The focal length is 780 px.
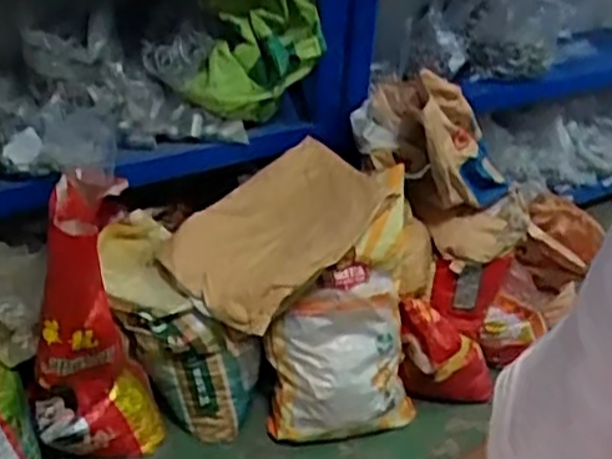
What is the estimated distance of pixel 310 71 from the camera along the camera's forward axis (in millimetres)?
2109

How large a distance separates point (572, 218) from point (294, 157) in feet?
2.843

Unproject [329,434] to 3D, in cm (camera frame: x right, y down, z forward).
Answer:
(5.6, 48.5, 184.2)

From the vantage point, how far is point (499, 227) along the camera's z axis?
1.999 m

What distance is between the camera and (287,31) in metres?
1.889

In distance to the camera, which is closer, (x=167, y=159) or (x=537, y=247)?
(x=167, y=159)

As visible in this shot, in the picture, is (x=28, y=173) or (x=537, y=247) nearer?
(x=28, y=173)

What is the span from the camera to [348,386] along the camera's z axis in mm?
1822

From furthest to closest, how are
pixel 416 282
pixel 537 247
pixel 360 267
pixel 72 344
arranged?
pixel 537 247
pixel 416 282
pixel 360 267
pixel 72 344

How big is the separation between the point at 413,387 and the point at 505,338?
319mm

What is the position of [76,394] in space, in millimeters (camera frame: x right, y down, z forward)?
(-512, 369, 1722)

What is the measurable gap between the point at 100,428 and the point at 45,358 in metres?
0.265

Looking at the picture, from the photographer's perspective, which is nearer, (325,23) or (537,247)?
(325,23)

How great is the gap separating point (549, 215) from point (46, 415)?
144.7 centimetres

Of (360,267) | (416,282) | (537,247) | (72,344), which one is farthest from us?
(537,247)

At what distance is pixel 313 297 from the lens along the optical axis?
1789 mm

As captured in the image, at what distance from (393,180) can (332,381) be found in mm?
489

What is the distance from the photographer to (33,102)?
198.6 centimetres

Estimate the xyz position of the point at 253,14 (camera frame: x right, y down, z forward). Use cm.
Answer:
(-11.2, -46.1, 166.6)

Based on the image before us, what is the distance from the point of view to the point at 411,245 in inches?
75.75

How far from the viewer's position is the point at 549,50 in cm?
257.3

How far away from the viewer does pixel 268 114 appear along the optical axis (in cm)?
207.4

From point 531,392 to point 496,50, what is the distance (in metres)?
2.412
